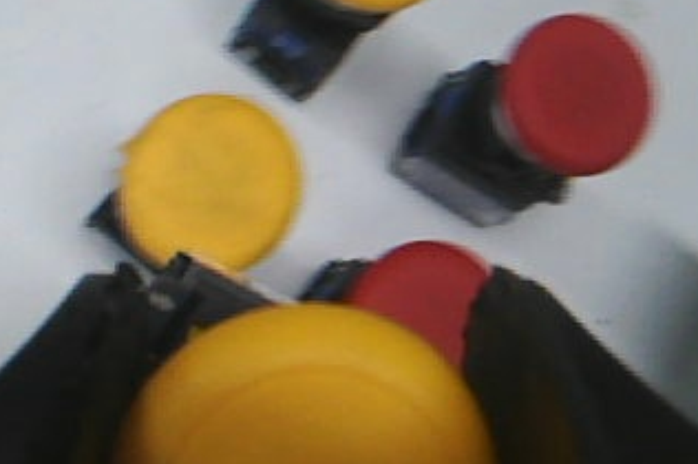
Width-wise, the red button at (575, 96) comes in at 3.6 centimetres.
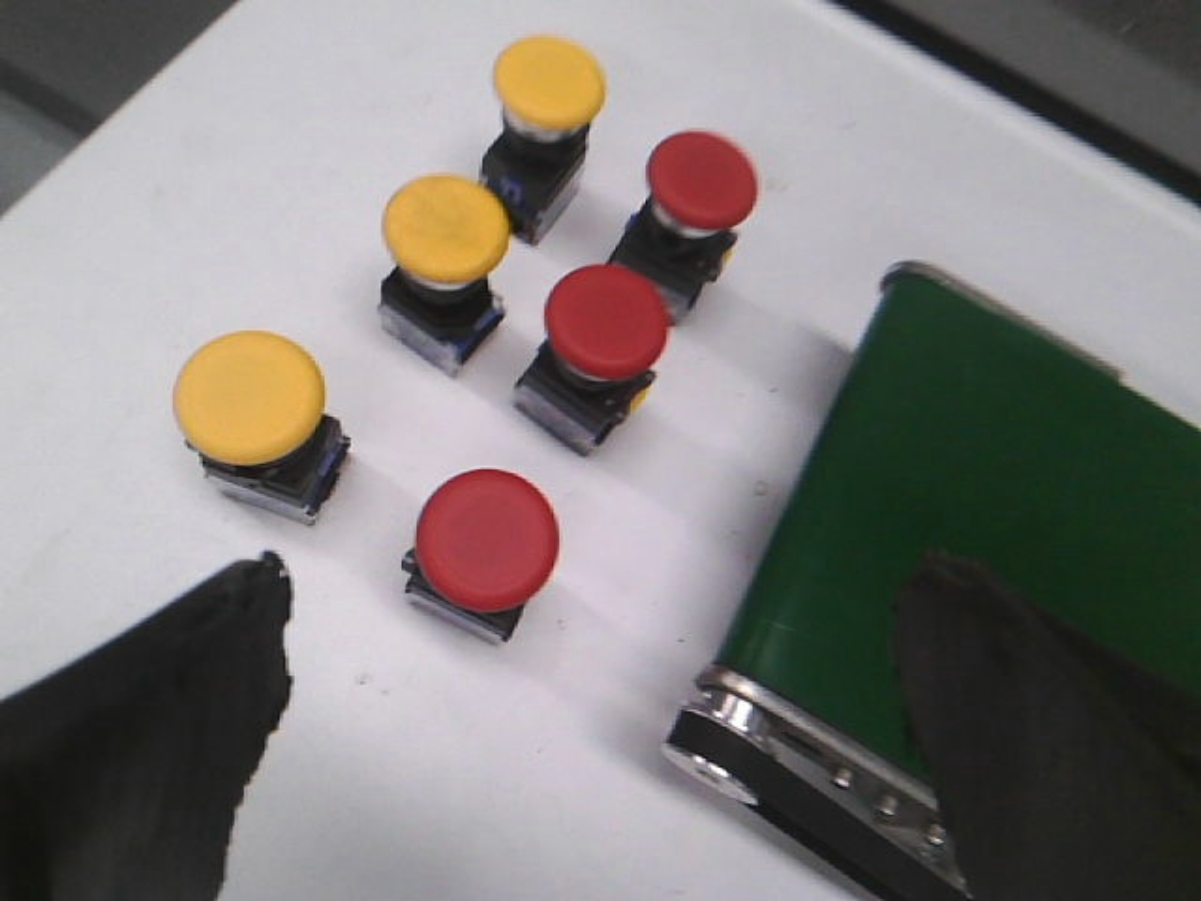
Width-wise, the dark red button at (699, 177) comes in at 3.6 centimetres.
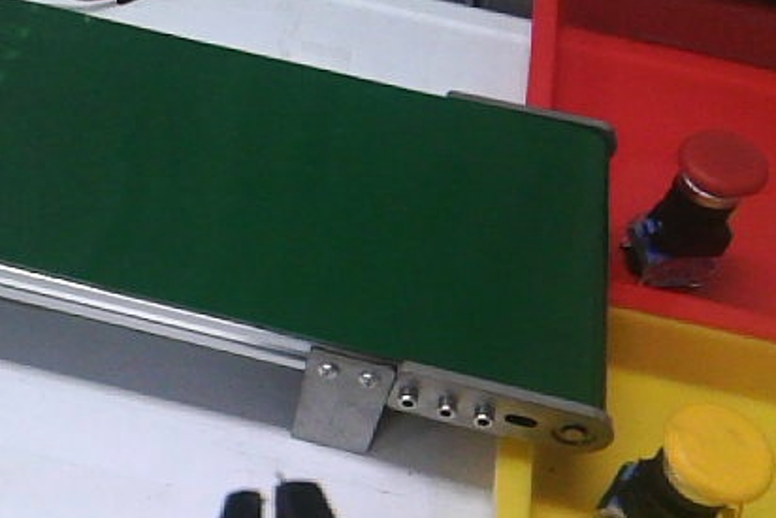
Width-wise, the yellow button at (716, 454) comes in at 3.7 centimetres.
